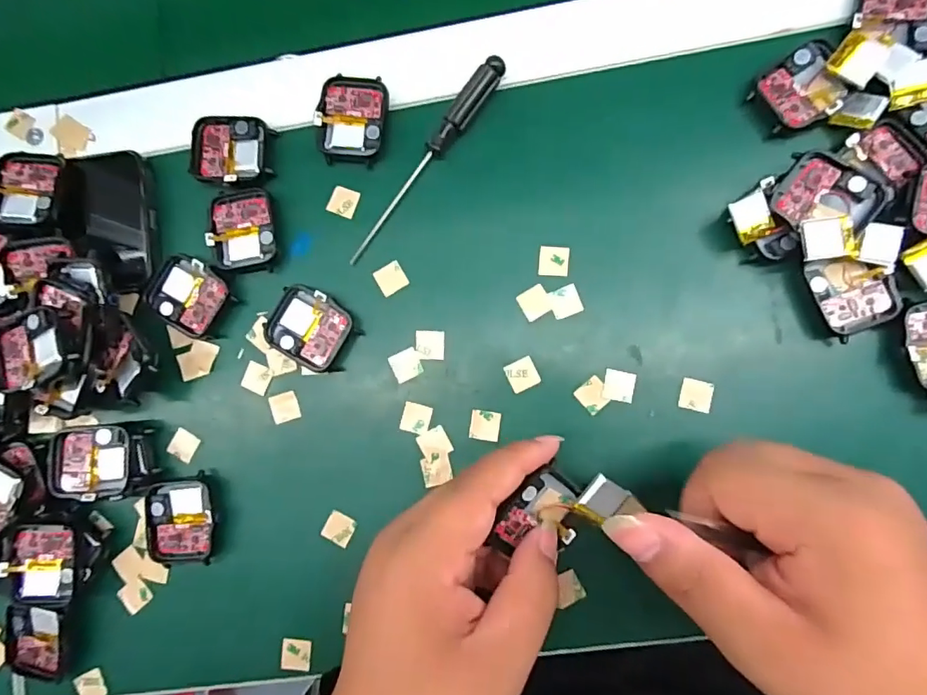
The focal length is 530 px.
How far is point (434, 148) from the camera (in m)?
0.278
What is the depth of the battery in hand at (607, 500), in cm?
23.5
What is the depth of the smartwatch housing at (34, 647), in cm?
28.4
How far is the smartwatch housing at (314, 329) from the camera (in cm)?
28.5
